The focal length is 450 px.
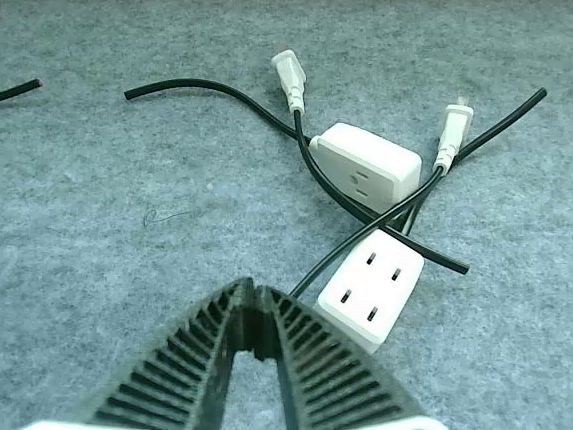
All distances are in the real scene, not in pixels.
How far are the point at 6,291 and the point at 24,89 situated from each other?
0.124 metres

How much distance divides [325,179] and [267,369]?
90mm

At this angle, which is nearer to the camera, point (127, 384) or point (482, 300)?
point (127, 384)

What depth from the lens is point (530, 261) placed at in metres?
0.209

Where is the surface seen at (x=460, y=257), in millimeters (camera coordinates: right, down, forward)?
(81, 20, 209)

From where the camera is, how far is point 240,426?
0.543 ft

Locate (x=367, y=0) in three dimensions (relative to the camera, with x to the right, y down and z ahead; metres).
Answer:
(0.059, -0.156, 0.329)

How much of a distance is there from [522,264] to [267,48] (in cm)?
19.8

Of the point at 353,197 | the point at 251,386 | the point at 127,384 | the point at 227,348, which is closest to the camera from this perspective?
the point at 127,384

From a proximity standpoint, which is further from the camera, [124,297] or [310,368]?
[124,297]

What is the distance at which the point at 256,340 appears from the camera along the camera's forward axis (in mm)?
120

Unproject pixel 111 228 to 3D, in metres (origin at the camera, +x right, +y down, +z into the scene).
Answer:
(-0.081, 0.006, 0.210)

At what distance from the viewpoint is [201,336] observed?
0.105 meters

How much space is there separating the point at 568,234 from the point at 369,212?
98mm

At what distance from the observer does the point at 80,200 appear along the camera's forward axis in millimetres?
218

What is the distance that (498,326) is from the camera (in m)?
0.191

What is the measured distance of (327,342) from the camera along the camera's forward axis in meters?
0.102

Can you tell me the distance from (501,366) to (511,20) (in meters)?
0.253

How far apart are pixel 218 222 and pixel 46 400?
0.321 feet

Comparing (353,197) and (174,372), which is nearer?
(174,372)

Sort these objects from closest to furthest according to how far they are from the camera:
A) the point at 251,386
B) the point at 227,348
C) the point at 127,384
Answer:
the point at 127,384, the point at 227,348, the point at 251,386

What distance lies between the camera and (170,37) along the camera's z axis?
0.296m

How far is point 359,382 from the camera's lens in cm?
9.1
